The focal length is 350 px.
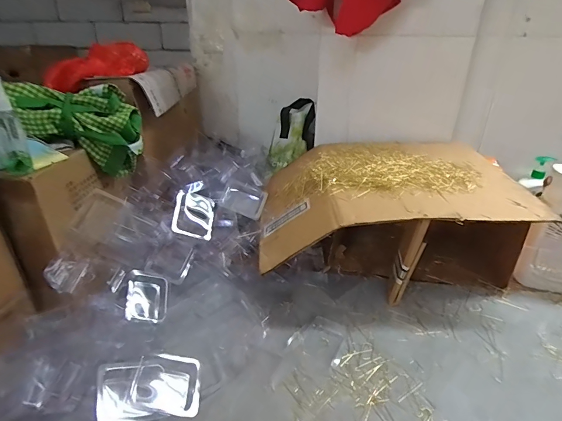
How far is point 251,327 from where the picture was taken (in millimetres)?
605

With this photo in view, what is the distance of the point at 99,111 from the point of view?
0.660 meters

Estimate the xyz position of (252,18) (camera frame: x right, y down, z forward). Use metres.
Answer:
(-0.074, -0.506, 0.930)

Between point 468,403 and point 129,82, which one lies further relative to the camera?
point 129,82

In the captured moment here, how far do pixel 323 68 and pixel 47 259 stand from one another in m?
0.695

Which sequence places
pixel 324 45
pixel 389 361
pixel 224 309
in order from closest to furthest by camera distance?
pixel 389 361 < pixel 224 309 < pixel 324 45

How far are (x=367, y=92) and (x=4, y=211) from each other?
0.773 m

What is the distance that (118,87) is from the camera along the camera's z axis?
69.8 cm

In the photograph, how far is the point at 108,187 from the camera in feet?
2.325

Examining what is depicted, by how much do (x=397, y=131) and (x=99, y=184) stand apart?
70.2 cm

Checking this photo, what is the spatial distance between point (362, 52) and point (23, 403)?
900mm

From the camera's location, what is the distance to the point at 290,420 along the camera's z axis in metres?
0.477

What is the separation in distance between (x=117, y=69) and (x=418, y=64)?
687mm

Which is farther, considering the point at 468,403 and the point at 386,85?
the point at 386,85

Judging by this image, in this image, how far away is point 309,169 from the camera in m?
0.767

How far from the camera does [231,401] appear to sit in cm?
50.4

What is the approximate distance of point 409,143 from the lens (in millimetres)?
873

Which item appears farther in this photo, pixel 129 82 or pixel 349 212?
pixel 129 82

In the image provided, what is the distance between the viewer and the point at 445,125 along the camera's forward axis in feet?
2.880

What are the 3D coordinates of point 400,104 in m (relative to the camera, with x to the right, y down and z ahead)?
(0.300, -0.266, 0.881)

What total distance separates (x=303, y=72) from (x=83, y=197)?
0.648m

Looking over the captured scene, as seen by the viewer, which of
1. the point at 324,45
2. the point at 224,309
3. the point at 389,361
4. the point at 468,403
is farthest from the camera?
the point at 324,45

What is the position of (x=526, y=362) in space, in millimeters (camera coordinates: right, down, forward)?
(393, 243, 565)
